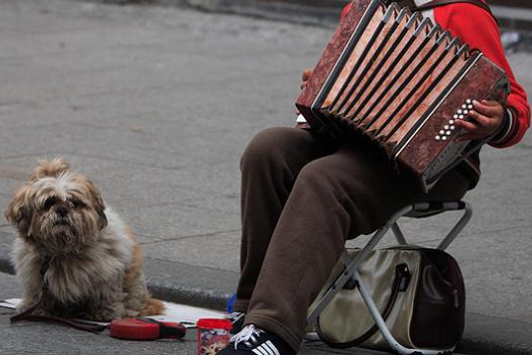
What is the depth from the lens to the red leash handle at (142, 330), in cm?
881.5
